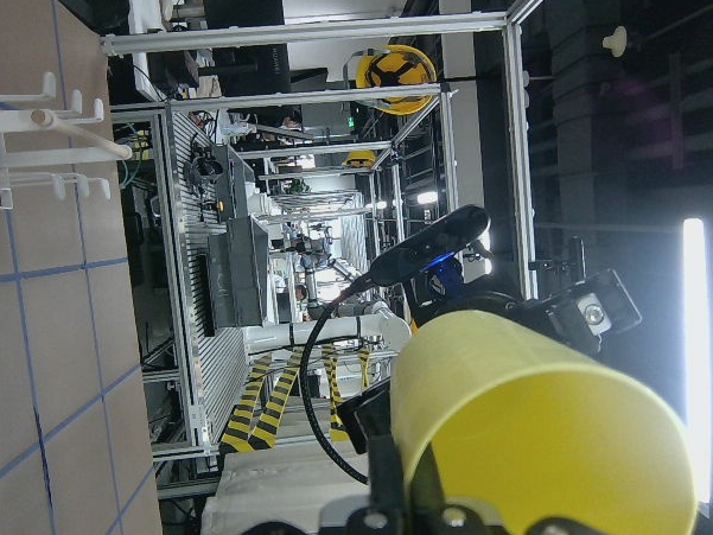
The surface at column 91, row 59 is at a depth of 1.081 meters.
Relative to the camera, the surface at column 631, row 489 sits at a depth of 0.173 meters.
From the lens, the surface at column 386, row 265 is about 0.366 meters away.
